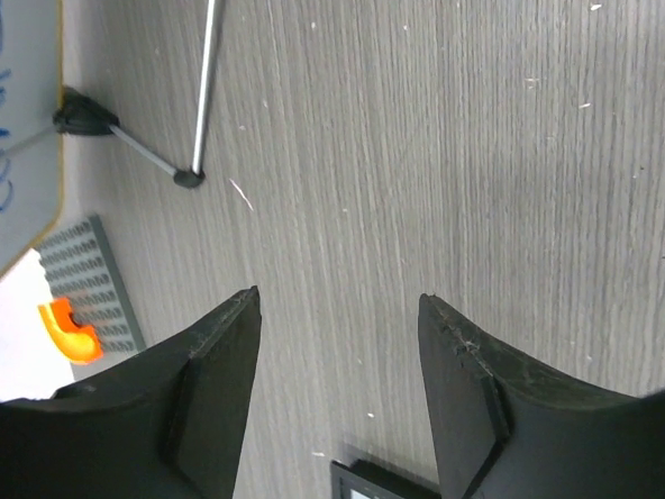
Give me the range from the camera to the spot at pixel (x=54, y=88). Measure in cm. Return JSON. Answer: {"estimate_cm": 35.4}
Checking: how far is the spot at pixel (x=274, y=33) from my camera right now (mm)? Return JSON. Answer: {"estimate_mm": 262}
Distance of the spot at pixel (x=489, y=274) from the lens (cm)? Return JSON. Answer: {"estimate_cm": 22.7}
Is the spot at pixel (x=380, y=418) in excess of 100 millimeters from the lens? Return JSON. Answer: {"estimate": true}
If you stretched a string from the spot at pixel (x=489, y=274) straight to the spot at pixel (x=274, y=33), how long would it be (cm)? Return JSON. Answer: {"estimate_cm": 17.0}
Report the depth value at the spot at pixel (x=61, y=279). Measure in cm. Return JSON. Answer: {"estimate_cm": 49.1}
